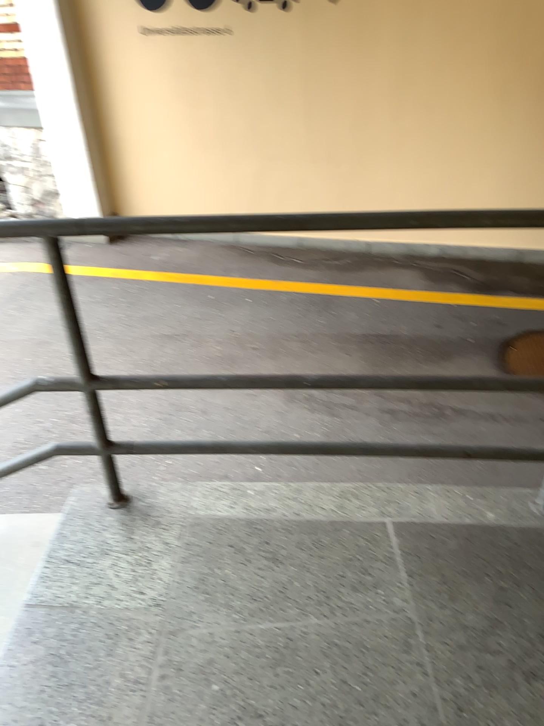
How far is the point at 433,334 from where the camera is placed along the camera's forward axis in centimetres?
436

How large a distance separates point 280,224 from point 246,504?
933mm

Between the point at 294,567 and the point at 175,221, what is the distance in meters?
1.00

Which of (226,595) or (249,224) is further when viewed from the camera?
(226,595)

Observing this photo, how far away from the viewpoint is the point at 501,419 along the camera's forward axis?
3512mm

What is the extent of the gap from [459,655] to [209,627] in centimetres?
63

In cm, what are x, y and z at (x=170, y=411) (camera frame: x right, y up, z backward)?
(-61, -34, -366)

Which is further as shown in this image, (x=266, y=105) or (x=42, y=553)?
(x=266, y=105)

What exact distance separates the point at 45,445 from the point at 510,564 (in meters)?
2.58

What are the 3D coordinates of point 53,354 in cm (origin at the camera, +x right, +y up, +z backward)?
(-154, 0, -424)

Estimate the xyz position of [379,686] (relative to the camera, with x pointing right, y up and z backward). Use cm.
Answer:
(26, -78, -141)

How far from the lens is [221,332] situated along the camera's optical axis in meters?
4.46

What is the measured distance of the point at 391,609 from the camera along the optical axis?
157cm

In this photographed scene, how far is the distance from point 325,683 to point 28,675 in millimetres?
730

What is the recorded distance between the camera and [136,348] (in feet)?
13.8

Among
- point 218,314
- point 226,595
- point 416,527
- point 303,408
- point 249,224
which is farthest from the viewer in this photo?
point 218,314

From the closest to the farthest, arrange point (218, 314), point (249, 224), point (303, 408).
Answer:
point (249, 224), point (303, 408), point (218, 314)

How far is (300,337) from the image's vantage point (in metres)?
4.36

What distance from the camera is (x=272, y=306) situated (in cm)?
484

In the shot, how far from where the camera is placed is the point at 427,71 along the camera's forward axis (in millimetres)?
4461

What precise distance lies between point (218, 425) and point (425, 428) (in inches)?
47.1

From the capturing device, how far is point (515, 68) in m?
4.29
